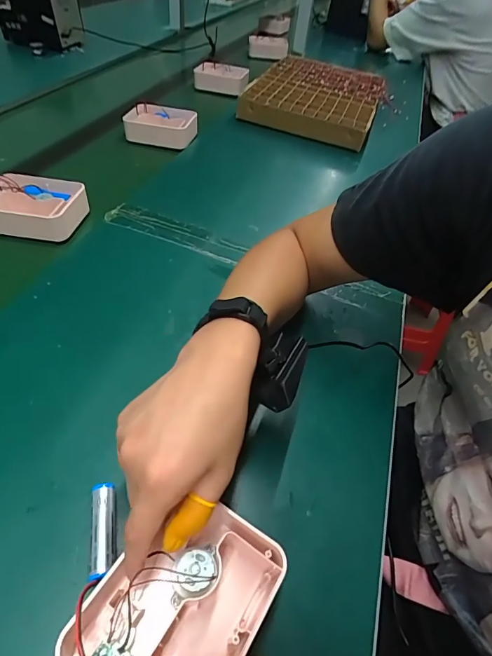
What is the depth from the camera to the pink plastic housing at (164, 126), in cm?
81.0
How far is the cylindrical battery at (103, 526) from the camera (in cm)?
29.7
